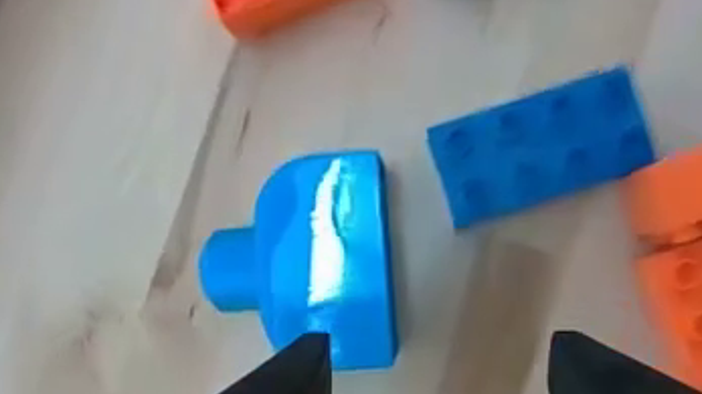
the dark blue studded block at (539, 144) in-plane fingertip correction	3.8 cm to the right / 1.8 cm up.
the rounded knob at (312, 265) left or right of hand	Left.
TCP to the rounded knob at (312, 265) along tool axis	7.8 cm.
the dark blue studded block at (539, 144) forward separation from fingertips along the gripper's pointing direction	10.0 cm.
